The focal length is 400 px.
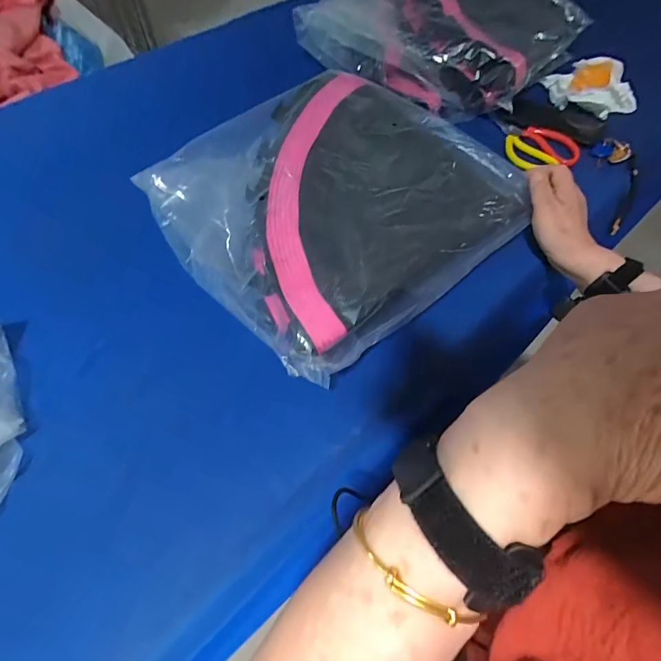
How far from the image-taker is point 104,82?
2.800 feet

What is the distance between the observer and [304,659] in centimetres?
16.4

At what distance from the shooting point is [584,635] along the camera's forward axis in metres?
0.167

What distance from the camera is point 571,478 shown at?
0.142m

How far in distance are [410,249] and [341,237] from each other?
0.080 m

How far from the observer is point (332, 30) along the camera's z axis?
27.69 inches

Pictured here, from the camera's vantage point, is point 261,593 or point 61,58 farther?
point 61,58

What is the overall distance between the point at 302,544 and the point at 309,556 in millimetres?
14

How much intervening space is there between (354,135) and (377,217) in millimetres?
159

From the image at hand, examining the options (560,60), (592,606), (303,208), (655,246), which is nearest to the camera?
(592,606)

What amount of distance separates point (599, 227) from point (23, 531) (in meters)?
0.899

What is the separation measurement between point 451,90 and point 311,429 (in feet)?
2.036

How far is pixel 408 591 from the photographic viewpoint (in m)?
0.158

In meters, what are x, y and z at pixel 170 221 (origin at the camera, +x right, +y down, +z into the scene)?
(-0.199, -0.136, 0.502)

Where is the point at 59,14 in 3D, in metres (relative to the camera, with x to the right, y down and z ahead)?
(-0.994, -1.161, 1.478)

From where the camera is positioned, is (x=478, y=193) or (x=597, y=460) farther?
(x=478, y=193)

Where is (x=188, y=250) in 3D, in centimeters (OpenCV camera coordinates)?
(-18.8, -10.6, 53.4)

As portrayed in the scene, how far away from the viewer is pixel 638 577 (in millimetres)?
164

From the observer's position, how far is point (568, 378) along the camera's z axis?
157 mm

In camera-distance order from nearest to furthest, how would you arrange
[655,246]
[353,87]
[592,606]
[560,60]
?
[592,606] < [353,87] < [560,60] < [655,246]

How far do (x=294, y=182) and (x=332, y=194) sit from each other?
57 millimetres

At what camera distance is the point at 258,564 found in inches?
16.32

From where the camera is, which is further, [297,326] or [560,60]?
[560,60]
